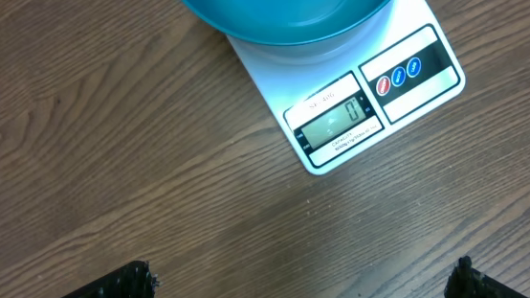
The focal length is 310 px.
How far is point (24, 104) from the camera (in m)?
0.296
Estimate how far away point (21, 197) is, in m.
0.299
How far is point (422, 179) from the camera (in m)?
0.274
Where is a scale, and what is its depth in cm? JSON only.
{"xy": [348, 86], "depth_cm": 25.5}
